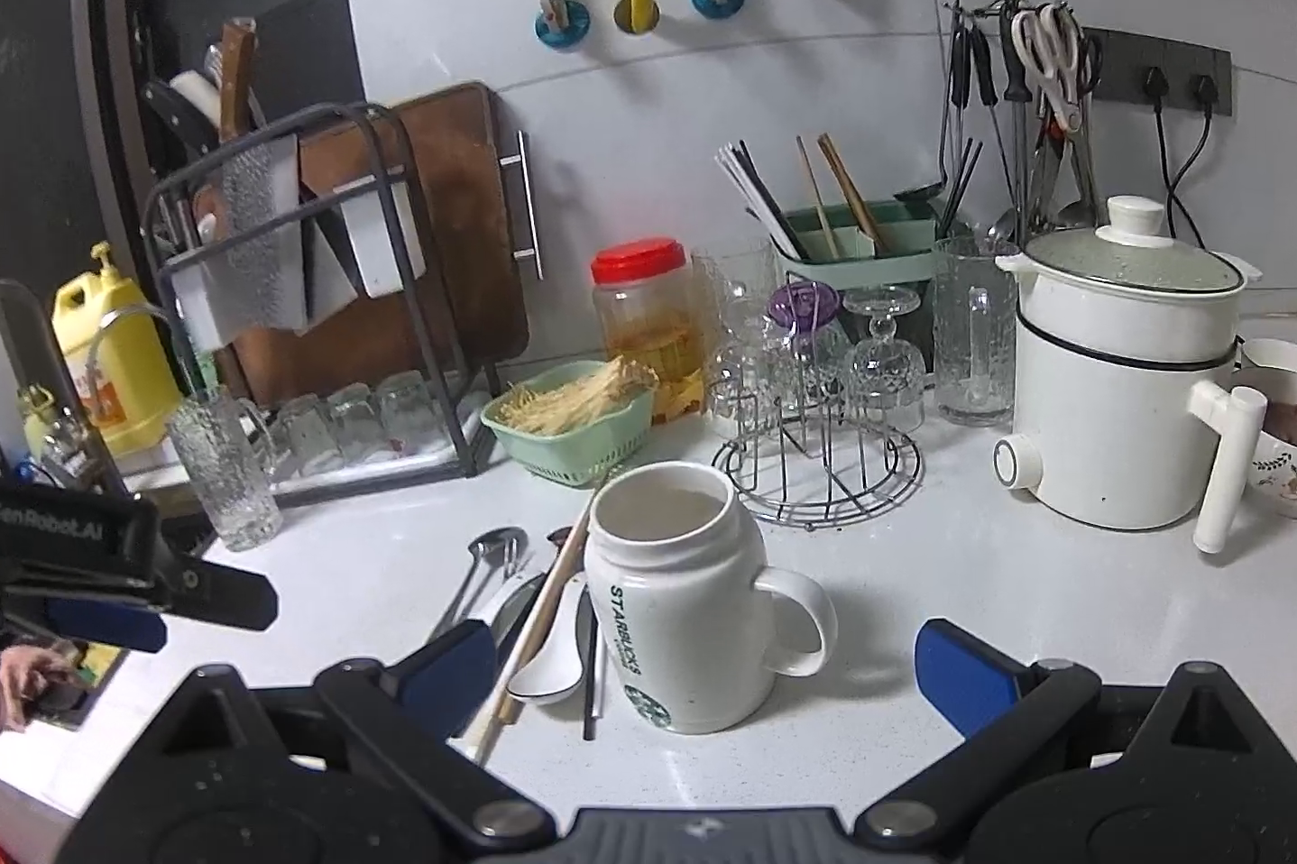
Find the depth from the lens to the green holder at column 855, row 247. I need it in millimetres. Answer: That's 618 millimetres.
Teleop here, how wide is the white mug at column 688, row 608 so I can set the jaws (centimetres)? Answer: roughly 9.0 centimetres
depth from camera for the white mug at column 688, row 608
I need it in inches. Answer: Maybe 11.4 inches.
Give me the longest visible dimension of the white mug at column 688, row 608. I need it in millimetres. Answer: It measures roughly 141 millimetres.
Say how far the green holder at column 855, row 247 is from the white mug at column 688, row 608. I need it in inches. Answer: Close to 17.9 inches.
